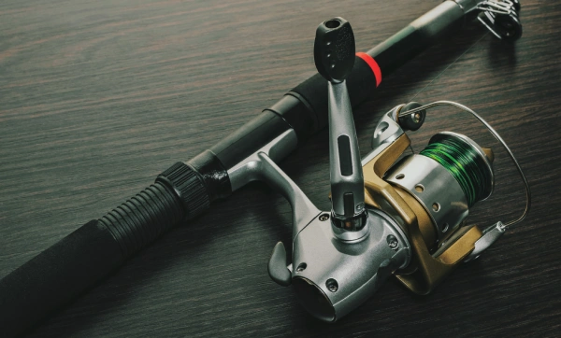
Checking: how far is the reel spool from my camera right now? around 41.4cm
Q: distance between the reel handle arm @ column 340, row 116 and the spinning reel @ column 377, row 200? around 4.7cm
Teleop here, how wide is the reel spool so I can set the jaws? around 4.4cm
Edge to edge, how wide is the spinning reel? around 10.8cm
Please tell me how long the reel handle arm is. around 7.3cm
